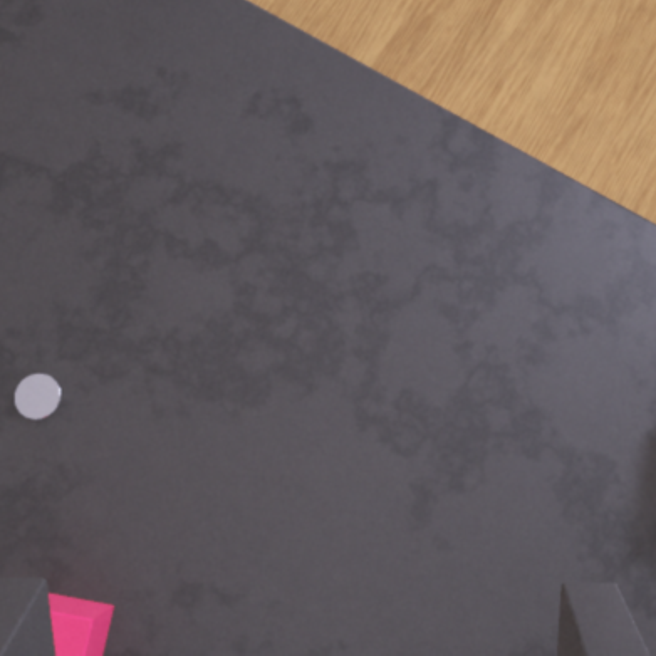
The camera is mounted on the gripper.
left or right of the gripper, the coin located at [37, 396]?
I'd say left.
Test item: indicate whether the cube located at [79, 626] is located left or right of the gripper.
Pretty sure it's left.
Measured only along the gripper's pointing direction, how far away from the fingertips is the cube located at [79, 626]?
Still 13.1 cm.
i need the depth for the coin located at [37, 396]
I'd say 36.3 cm.
